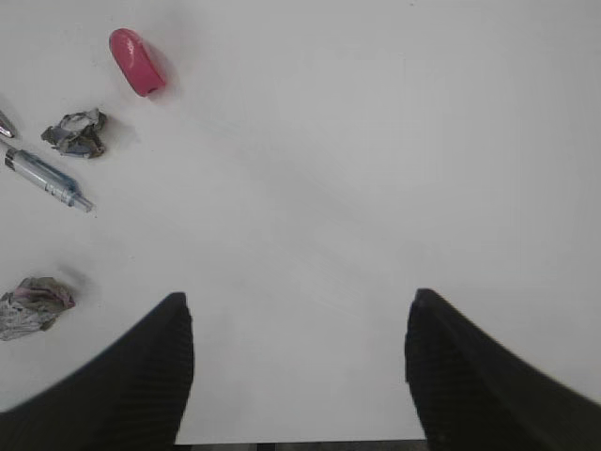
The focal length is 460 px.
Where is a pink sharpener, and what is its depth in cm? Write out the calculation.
Location: (137, 61)
Opposite edges: (120, 70), (148, 53)
Span in pixels = sqrt((148 - 120)**2 + (70 - 53)**2) = 33 px
Real span ~ 2.0 cm
Depth = focal length * real span / span in pixels = 460 * 2.0 / 33 = 27.9 cm
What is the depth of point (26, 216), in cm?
31.6
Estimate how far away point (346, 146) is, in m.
0.324
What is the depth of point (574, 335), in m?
0.335
